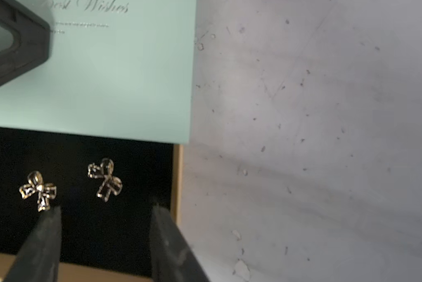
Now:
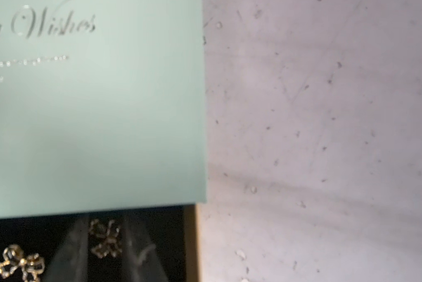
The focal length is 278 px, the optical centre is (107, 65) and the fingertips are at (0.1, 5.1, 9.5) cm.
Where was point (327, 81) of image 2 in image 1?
[299, 84]
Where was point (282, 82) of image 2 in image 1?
[263, 82]
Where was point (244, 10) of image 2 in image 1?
[231, 27]
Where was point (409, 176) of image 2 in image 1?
[379, 172]
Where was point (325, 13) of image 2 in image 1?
[293, 33]
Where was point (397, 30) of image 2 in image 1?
[351, 49]
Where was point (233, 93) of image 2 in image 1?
[225, 88]
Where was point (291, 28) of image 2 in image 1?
[268, 42]
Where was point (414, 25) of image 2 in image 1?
[364, 46]
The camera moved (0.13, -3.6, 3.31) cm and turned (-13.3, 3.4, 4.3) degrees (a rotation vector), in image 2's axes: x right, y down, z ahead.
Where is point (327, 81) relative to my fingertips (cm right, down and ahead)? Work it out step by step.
In image 1: (299, 84)
Lens distortion: small
Corrected for the turn = (299, 84) rotated by (13.3, -3.4, -4.3) degrees = (277, 6)
Parallax in y = 6 - 81 = -75 px
Pixels from centre = 6 - 65 = -59 px
Depth = (focal length * move down - pixels from centre * move ahead) / parallax = (278 * (-3.6) - (-59) * 3.31) / (-75) = (-1000.8 - (-195.29)) / (-75) = -805.51 / (-75) = 10.7 cm
Right of the camera = (x - centre x) * depth / focal length = (327 - 107) * 10.7 / 278 = 8.5 cm
Down from the camera = (y - centre y) * depth / focal length = (81 - 65) * 10.7 / 278 = 0.6 cm
Offset = (right, down, depth) - fingertips = (8.5, 0.6, 10.7) - (0.1, 5.1, 9.5) = (8.4, -4.5, 1.2) cm
Between the fingers? no
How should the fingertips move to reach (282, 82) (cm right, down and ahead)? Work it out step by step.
In image 1: (263, 82)
Lens distortion: small
Corrected for the turn = (263, 82) rotated by (13.3, -3.4, -4.3) degrees = (243, 6)
Parallax in y = 6 - 82 = -76 px
Pixels from centre = 6 - 65 = -59 px
Depth = (focal length * move down - pixels from centre * move ahead) / parallax = (278 * (-3.6) - (-59) * 3.31) / (-76) = (-1000.8 - (-195.29)) / (-76) = -805.51 / (-76) = 10.6 cm
Right of the camera = (x - centre x) * depth / focal length = (282 - 107) * 10.6 / 278 = 6.7 cm
Down from the camera = (y - centre y) * depth / focal length = (82 - 65) * 10.6 / 278 = 0.6 cm
Offset = (right, down, depth) - fingertips = (6.7, 0.6, 10.6) - (0.1, 5.1, 9.5) = (6.6, -4.5, 1.1) cm
Between the fingers? no
